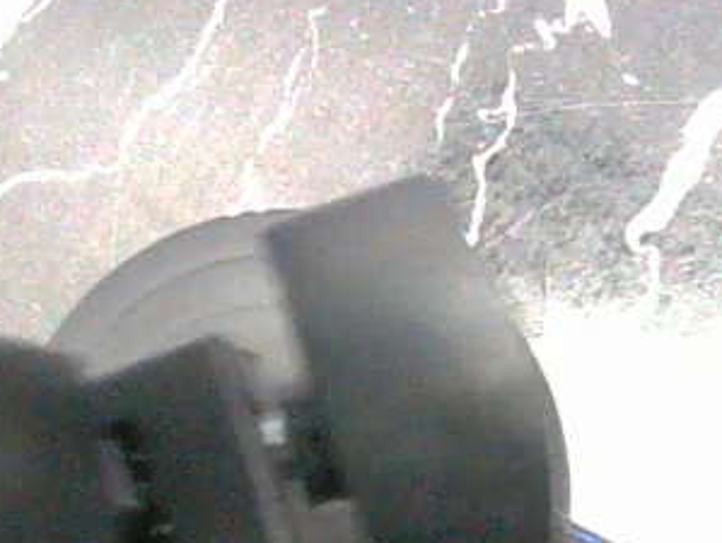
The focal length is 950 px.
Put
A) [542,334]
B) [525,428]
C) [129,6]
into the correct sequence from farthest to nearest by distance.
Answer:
[129,6] > [542,334] > [525,428]

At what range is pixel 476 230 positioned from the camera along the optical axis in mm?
207

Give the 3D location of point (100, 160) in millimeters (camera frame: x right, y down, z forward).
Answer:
(-60, -25, 216)

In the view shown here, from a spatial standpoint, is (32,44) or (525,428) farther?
(32,44)

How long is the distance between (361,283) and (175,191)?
154 mm

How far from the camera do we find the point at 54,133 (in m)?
0.218

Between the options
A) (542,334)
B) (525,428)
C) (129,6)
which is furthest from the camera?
(129,6)

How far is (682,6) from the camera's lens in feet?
0.698

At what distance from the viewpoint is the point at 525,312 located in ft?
0.665

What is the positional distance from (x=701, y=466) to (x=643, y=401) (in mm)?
17

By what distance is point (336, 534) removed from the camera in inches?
7.05

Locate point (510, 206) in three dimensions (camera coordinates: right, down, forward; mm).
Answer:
(31, -13, 207)

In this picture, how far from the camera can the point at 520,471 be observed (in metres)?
0.061

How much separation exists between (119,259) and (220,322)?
0.118 feet

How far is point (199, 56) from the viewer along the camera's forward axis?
219mm

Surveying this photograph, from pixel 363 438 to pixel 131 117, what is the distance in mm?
170

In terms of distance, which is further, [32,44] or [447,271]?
[32,44]

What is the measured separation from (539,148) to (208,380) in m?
0.148

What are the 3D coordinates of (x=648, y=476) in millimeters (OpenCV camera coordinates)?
(58, 42, 194)

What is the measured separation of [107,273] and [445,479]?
0.162 metres

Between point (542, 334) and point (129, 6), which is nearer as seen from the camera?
point (542, 334)

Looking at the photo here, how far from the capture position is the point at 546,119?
210mm

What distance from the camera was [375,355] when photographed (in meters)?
0.064
